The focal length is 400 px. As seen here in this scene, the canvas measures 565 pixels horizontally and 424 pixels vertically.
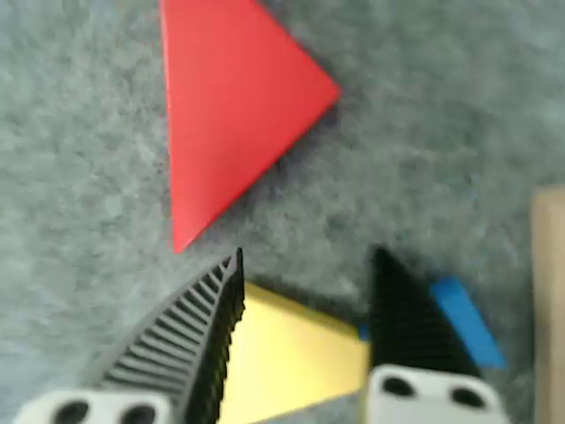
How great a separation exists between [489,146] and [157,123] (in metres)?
0.09

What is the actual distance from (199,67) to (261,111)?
0.060 feet

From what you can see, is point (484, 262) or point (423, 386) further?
point (484, 262)

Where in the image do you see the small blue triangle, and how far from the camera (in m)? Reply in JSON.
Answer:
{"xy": [468, 322], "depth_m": 0.111}

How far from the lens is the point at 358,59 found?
0.11 meters

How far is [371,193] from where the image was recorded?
113 millimetres

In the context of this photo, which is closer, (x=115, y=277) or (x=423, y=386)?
(x=423, y=386)

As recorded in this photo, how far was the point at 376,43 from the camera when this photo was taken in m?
0.10

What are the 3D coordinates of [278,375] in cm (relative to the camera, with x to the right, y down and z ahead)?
(0.2, 5.3, 12.7)

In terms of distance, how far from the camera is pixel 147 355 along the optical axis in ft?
0.27

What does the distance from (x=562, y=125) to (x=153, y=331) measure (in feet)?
0.39

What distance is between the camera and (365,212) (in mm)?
115

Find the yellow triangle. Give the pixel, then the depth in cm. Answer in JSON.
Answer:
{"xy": [291, 358], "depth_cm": 12.4}

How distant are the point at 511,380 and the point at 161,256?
118 millimetres

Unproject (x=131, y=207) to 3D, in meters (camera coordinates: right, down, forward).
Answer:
(-0.042, 0.000, 0.119)

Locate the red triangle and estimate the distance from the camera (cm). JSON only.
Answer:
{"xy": [230, 98], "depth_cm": 10.0}

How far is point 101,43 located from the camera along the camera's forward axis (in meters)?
0.11

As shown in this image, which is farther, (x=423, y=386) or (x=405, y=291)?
(x=405, y=291)

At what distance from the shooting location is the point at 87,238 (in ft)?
0.40

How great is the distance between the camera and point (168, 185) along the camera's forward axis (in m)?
0.12
